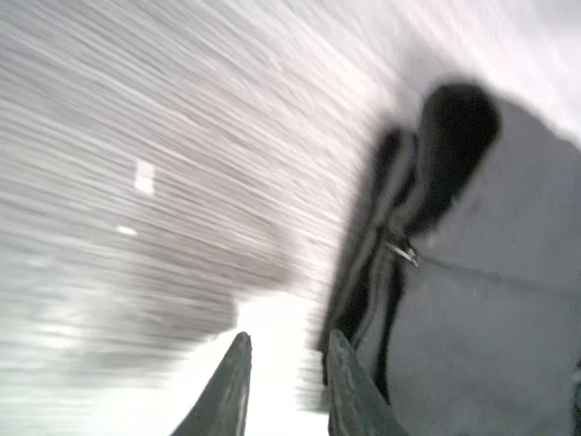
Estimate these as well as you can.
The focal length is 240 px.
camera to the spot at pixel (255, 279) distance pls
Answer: Approximately 4.2 inches.
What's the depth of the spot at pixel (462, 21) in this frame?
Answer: Approximately 5.2 inches.
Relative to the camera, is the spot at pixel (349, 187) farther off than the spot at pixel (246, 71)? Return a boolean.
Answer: True
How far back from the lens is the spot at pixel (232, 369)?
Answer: Approximately 2.9 inches.
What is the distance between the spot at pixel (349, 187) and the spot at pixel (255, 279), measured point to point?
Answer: Approximately 2.4 inches.
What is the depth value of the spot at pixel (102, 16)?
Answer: Approximately 2.8 inches.
